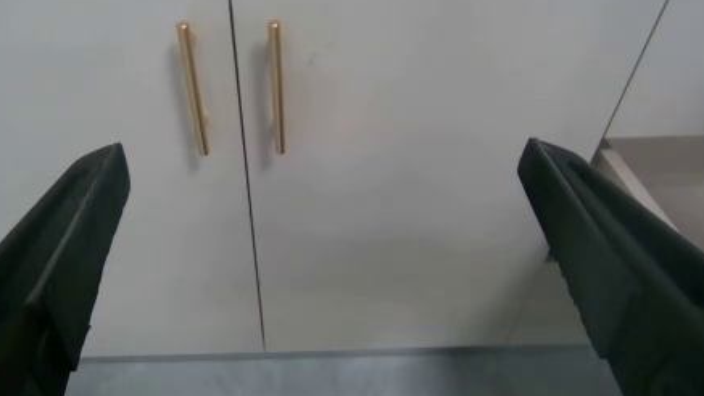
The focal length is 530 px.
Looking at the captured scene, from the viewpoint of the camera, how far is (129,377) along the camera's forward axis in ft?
3.12

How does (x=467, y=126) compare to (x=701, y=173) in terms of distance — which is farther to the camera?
(x=701, y=173)

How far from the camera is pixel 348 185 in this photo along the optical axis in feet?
2.14

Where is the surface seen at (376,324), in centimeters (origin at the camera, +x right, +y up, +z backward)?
(3.4, -20.8, -88.1)

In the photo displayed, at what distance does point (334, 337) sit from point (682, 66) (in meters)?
0.61

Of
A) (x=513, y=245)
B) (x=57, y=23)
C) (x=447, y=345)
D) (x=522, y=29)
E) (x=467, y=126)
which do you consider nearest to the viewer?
(x=57, y=23)

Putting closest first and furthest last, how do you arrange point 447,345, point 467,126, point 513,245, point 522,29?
point 522,29 → point 467,126 → point 513,245 → point 447,345

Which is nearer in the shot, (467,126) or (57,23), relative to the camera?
(57,23)

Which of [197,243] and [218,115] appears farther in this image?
[197,243]

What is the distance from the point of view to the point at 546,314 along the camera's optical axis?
0.91m

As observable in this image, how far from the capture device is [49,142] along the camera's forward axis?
0.54 metres

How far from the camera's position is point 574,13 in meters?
0.53

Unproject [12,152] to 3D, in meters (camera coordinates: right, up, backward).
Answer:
(-0.384, 0.051, -0.544)

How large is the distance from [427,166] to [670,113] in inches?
10.97

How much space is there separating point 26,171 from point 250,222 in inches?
10.84

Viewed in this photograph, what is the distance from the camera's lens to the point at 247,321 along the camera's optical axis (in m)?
0.83

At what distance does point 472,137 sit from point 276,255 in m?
0.30

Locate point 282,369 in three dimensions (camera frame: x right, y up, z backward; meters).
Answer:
(-0.138, -0.329, -1.003)

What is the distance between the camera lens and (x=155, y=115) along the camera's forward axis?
1.768 ft

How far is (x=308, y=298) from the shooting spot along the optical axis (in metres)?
0.81

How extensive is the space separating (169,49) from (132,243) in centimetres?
30.0

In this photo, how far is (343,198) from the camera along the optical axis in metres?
0.67

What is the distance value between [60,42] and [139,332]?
0.51m
